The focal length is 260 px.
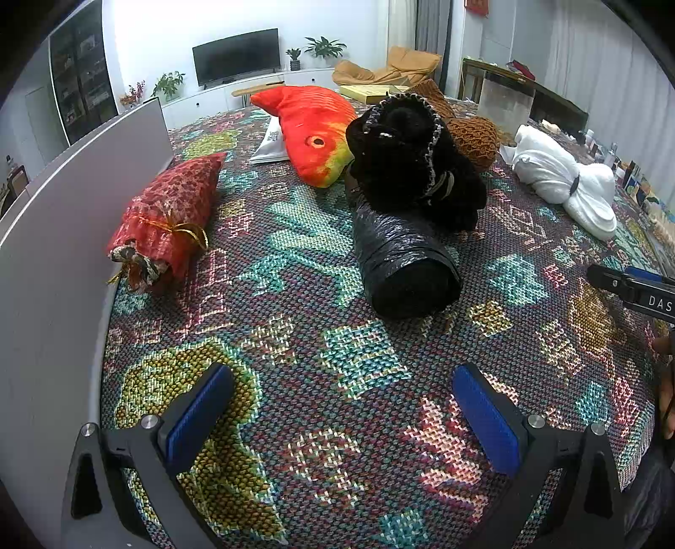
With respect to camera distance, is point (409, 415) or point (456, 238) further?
point (456, 238)

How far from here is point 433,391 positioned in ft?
0.344

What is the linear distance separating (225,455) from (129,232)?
12.4 cm

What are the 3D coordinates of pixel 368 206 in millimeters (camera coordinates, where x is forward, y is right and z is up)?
(127, 14, 43)

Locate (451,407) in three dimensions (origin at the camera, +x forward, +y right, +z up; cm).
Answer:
(10.0, 4.9, -5.2)

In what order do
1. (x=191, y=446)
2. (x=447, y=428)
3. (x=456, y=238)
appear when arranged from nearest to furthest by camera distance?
(x=191, y=446), (x=447, y=428), (x=456, y=238)

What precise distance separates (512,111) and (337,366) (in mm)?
410

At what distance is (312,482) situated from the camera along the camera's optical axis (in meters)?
0.082

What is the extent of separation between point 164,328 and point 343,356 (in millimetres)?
103

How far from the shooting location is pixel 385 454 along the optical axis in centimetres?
8.9

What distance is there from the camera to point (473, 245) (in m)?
0.163

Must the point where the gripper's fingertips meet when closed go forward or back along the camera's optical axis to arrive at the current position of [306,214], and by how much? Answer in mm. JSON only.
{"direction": "forward", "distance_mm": 47}

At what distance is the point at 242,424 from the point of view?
9.7cm

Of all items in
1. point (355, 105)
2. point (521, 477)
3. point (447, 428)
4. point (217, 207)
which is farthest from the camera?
point (355, 105)

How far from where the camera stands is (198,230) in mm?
144

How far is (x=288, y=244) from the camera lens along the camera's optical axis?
161 mm

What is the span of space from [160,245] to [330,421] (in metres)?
0.124

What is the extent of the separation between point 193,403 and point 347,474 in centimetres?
6.5

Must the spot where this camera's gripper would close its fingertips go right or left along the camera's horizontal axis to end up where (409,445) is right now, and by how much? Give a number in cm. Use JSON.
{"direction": "right", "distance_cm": 2.8}

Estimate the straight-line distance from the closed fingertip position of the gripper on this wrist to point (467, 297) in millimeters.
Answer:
79

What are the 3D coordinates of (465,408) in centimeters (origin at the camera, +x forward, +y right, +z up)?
(9.2, 5.2, -4.9)

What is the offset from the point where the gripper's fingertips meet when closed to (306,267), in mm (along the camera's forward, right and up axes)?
(18, -20, 48)

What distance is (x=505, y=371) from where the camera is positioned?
0.357 ft

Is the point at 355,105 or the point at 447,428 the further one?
the point at 355,105

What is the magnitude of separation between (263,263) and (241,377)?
0.070 m

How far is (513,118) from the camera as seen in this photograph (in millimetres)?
257

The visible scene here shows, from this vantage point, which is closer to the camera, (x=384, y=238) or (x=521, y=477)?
(x=521, y=477)
